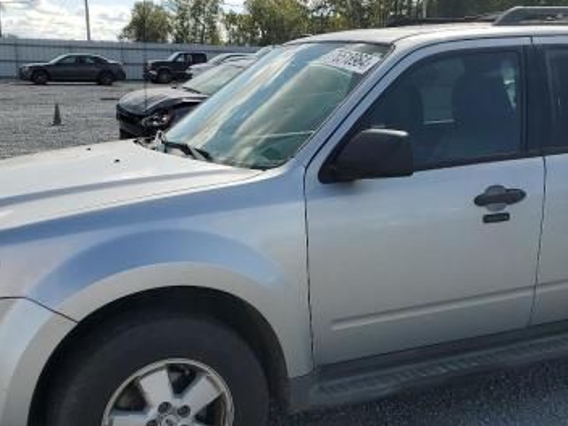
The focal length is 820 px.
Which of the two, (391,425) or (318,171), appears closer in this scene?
(318,171)

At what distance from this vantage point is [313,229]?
3.34 meters

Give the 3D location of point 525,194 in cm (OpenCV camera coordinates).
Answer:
(112, -9, 375)

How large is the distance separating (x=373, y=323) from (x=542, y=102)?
139cm

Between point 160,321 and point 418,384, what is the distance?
4.01 feet

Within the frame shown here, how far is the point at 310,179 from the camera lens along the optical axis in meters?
3.38

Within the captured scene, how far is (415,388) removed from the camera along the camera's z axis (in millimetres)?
3587

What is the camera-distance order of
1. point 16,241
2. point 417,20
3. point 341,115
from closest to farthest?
point 16,241
point 341,115
point 417,20

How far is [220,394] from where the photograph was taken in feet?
10.6

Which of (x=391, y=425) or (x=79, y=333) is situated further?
(x=391, y=425)

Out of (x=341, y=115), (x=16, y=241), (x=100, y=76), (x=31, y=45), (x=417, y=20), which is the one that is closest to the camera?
(x=16, y=241)

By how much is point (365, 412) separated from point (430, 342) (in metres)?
0.69

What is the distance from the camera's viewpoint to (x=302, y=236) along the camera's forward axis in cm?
332

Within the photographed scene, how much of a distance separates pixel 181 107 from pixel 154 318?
8850 millimetres

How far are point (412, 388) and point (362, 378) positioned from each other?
237mm

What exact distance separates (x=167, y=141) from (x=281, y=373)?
1.46m

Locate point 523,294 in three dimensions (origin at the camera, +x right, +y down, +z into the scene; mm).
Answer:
(1150, 390, 3862)

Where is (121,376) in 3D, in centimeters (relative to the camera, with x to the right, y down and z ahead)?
(-60, 61, 304)

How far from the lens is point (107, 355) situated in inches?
118

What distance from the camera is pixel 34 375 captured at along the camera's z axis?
293cm

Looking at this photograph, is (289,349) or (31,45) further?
(31,45)

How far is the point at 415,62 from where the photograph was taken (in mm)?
3726

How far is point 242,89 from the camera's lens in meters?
4.34
